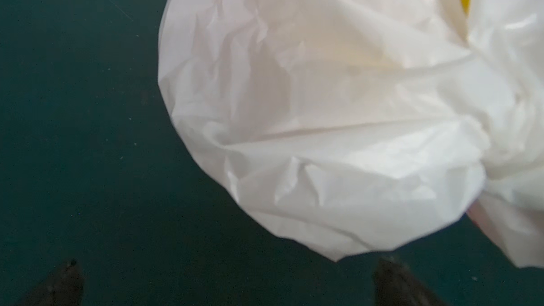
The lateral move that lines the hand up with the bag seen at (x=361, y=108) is 3.1 cm to the right.
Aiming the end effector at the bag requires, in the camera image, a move up.
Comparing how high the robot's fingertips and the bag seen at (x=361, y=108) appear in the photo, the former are lower.
